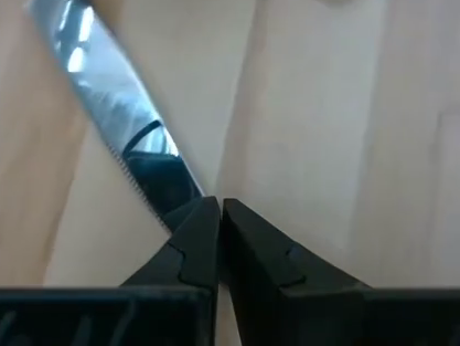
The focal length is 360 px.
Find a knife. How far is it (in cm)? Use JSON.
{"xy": [85, 46], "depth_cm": 10.7}
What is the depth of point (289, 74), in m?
0.12
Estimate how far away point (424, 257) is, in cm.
11.4
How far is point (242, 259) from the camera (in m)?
0.08
